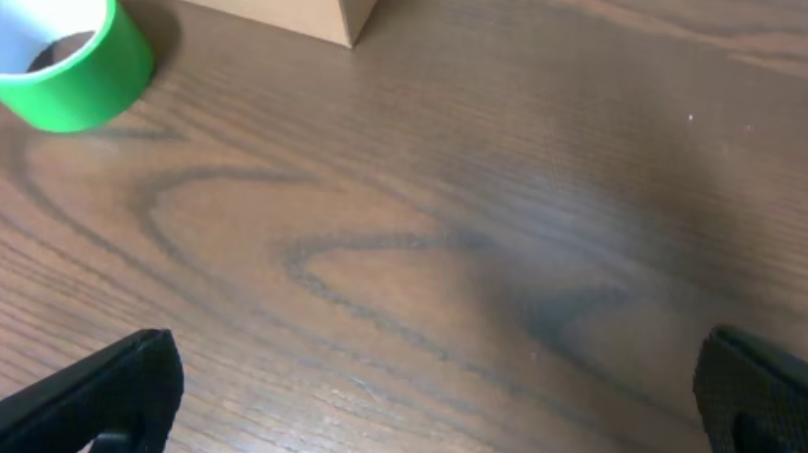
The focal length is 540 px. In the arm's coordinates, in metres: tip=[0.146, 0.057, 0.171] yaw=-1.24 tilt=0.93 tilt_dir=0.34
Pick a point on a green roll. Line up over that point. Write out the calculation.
Green roll: pixel (56, 4)
Where the gripper would land: (437, 431)
Gap right in the picture ≈ -0.243 m
Gap up in the picture ≈ 0.239 m
Picture right, in the arm's axes = (cos(yaw), sin(yaw)) = (cos(-1.24), sin(-1.24)) = (0.325, -0.946)
Picture up, in the arm's axes = (-sin(yaw), cos(yaw)) = (0.946, 0.325)
Move = gap right * picture right + gap up * picture up = -0.243 * (0.325, -0.946) + 0.239 * (0.946, 0.325) = (0.147, 0.308) m
New position = tip + move = (0.146, 0.057) + (0.147, 0.308) = (0.293, 0.365) m
Distance to move = sqrt(0.147^2 + 0.308^2) = 0.341 m
Lined up to begin with (within 0.02 m)? 0.341 >= 0.02, so no
